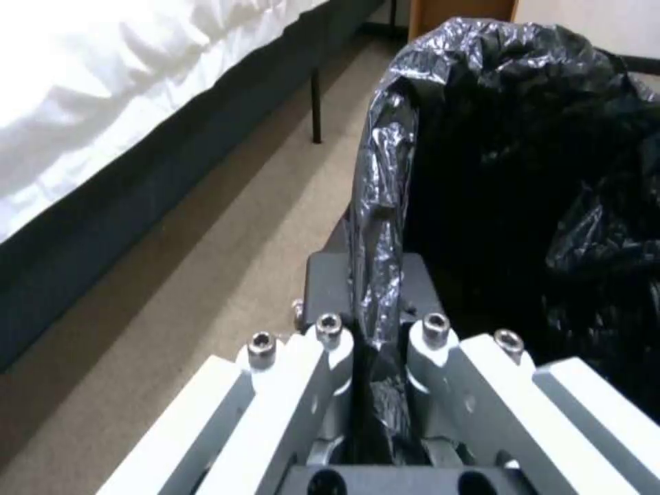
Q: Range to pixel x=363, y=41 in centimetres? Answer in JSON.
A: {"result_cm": 172.0}
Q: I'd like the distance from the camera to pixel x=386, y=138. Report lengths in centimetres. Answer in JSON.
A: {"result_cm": 11.8}
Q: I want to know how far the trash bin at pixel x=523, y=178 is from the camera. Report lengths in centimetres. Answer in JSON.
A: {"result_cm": 18.2}
